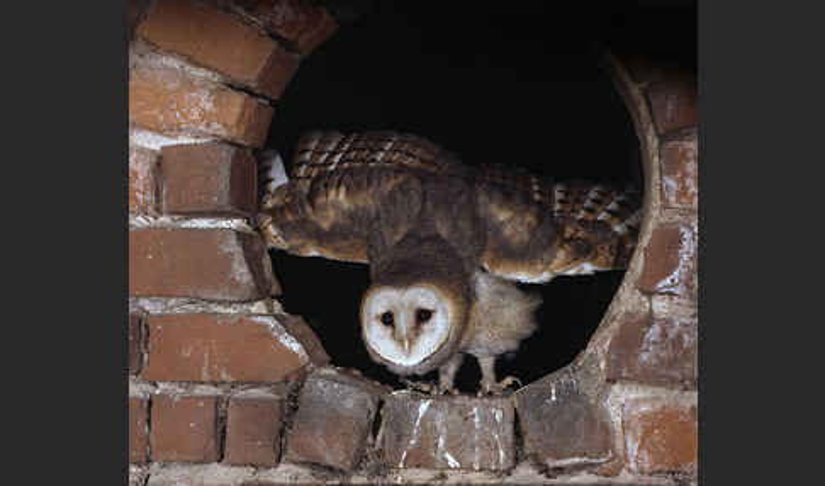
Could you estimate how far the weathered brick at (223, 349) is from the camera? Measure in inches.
~58.6 inches
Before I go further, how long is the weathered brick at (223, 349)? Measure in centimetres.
~22.0 centimetres
